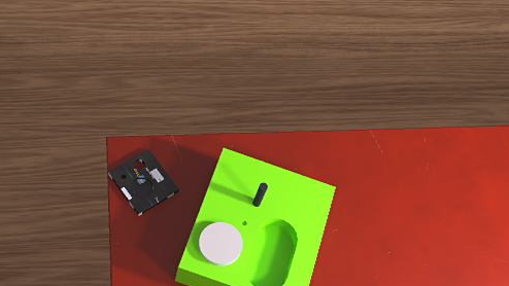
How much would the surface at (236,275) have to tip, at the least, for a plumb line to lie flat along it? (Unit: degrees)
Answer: 90°
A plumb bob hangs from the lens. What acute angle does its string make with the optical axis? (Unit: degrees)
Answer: 30°
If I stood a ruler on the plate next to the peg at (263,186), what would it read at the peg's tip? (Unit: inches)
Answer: 2.1in
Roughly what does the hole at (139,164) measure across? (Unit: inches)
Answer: 0.6in
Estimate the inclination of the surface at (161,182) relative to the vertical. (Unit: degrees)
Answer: 90°
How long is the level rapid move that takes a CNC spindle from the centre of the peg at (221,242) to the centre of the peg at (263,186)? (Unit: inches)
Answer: 3.0in
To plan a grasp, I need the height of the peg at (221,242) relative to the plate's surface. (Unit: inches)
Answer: 0.4in
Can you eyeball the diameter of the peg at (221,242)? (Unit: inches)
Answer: 2.1in
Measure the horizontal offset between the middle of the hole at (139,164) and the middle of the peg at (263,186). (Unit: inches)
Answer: 6.6in
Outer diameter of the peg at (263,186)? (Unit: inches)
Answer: 0.4in
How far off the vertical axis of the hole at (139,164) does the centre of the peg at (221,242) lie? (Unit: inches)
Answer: 6.6in
